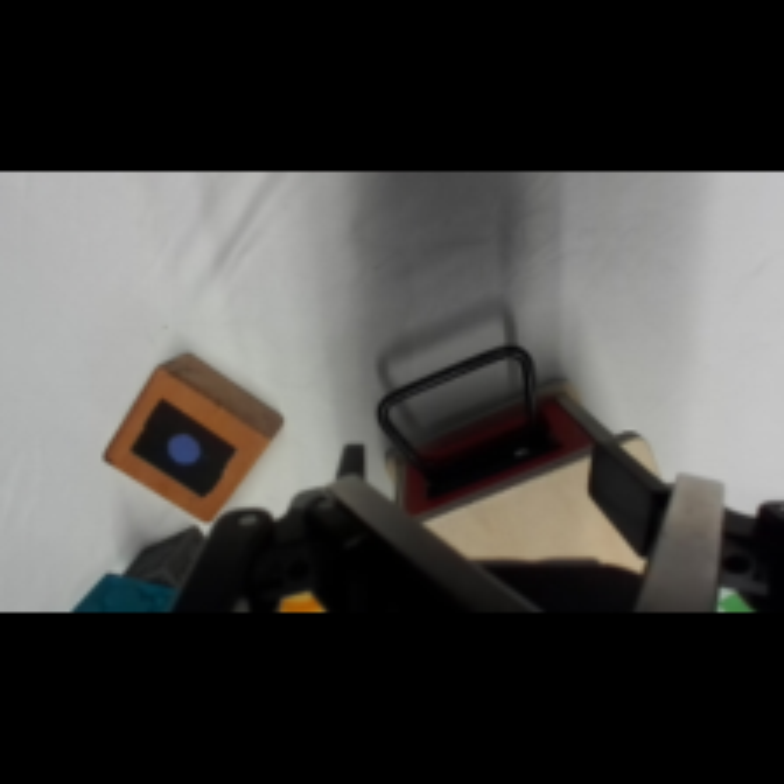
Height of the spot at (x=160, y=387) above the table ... 3.7 cm
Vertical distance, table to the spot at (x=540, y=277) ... 0.0 cm
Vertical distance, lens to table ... 30.8 cm
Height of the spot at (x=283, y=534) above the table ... 21.8 cm
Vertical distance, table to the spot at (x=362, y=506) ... 22.1 cm
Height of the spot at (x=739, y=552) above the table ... 22.4 cm
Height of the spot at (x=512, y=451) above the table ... 7.0 cm
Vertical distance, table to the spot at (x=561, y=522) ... 10.5 cm
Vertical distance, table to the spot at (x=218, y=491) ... 3.7 cm
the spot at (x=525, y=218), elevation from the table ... 0.0 cm
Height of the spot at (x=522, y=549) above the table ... 10.5 cm
